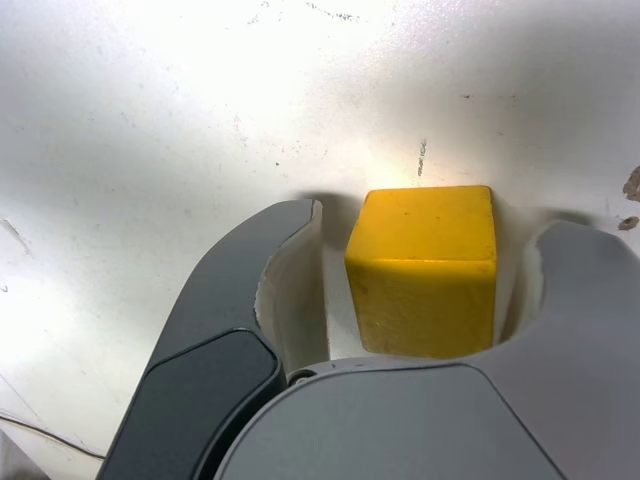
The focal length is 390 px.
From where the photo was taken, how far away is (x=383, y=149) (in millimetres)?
129

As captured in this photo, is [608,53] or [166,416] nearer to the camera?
[166,416]

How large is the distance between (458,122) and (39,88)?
0.530ft

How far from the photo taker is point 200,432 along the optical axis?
5.9 cm

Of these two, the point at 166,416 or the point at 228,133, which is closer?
the point at 166,416

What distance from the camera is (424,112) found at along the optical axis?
0.118 m

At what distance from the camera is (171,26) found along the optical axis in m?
0.126

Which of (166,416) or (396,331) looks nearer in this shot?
(166,416)

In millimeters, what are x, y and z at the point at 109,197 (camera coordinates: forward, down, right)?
(182, -20, -97)

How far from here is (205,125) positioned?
0.471ft

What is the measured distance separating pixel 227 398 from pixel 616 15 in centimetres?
12.1

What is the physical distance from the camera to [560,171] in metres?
0.117

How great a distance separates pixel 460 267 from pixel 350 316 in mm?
87

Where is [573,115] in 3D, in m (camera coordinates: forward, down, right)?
(0.107, -0.035, 0.071)

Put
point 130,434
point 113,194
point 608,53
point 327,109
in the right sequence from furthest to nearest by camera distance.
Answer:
point 113,194 → point 327,109 → point 608,53 → point 130,434

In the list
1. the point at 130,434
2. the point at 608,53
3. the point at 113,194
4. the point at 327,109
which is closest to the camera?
the point at 130,434

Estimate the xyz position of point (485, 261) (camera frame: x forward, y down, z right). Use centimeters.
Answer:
(9.9, 0.5, 4.3)

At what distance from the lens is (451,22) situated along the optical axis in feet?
0.337

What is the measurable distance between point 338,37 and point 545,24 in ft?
0.177

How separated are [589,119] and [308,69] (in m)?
0.082

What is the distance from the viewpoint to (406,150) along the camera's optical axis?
127 millimetres

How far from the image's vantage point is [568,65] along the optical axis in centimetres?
10.1

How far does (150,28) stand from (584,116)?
0.444 feet
